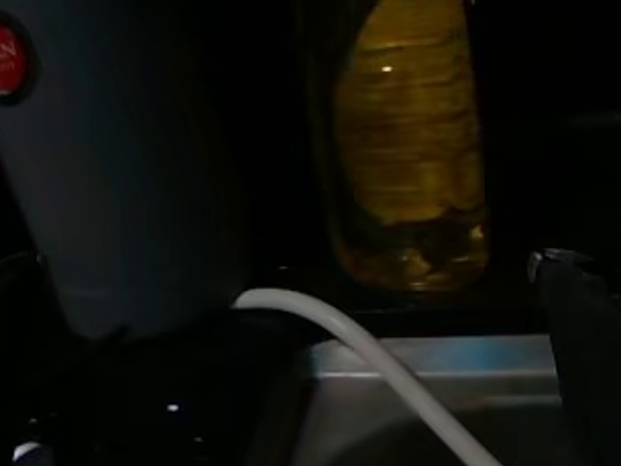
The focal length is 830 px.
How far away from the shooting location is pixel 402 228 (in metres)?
0.420

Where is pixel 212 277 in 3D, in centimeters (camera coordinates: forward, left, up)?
(41.6, 5.0, -2.2)

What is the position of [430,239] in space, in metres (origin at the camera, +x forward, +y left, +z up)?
(0.417, -0.058, -0.002)

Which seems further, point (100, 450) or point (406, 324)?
point (406, 324)

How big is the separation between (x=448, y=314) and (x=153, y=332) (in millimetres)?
145

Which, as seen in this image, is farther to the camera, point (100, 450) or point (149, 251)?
point (149, 251)

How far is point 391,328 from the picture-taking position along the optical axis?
1.358ft

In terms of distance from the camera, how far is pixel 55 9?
0.340 m

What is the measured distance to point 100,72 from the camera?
0.357 m

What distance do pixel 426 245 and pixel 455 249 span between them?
0.045ft

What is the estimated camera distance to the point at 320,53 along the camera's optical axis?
1.296 feet

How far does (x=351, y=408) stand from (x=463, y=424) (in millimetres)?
50

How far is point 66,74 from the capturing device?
35.4 centimetres

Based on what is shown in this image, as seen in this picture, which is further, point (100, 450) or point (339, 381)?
point (339, 381)

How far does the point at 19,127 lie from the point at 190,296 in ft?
0.386

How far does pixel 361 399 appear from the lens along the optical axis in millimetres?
394

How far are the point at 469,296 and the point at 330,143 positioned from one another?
100mm

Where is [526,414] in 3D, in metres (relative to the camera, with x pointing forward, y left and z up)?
(0.385, -0.094, -0.079)

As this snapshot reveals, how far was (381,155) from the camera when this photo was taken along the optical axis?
0.410 m

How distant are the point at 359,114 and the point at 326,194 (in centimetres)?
4.6

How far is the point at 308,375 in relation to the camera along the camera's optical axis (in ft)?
1.330
